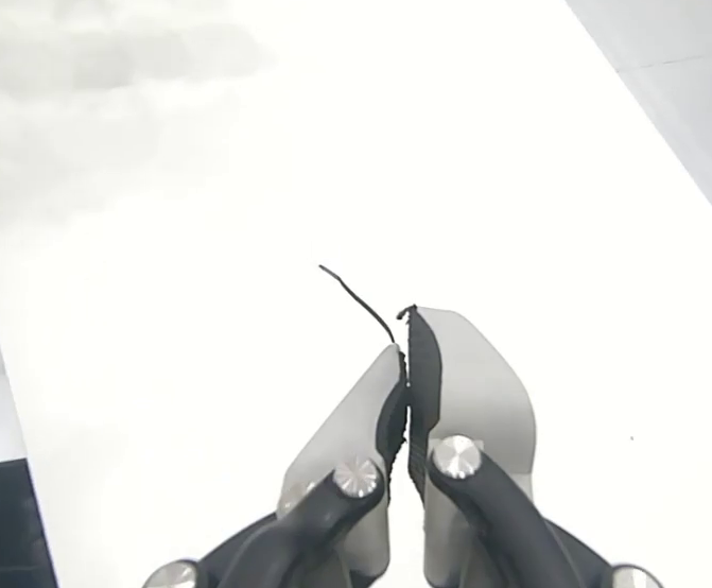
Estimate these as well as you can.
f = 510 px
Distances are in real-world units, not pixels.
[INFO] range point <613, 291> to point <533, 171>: 129 millimeters
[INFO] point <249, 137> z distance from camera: 401 millimeters
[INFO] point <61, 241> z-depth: 339 millimeters
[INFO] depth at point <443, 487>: 80 millimeters
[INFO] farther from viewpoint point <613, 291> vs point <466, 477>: Point <613, 291>
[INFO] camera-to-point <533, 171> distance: 427 millimeters
